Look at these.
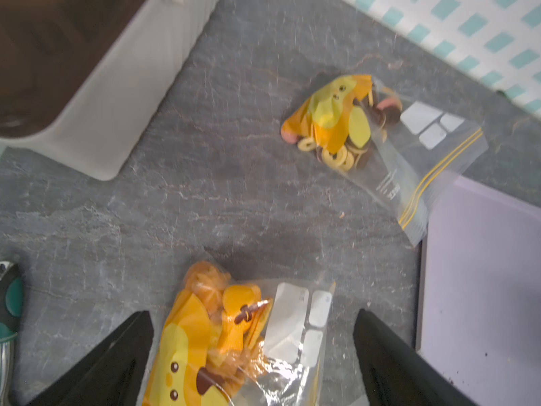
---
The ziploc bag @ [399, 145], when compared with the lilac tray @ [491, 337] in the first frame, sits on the left.
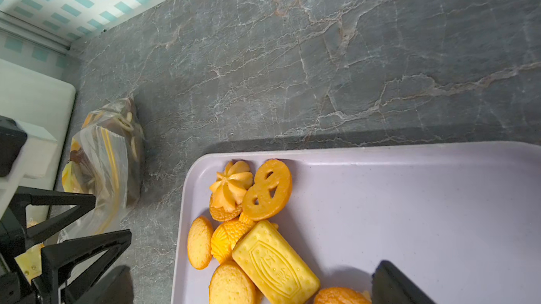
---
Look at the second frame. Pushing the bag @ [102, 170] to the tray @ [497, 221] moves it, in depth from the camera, closer
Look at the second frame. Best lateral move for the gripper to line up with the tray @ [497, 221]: right.
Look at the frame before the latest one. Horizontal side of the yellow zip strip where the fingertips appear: left
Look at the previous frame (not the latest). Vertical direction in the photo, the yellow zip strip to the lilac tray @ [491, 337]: down.
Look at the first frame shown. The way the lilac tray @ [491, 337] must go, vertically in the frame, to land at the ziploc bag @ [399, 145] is up.
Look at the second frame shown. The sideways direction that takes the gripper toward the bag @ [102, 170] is left.
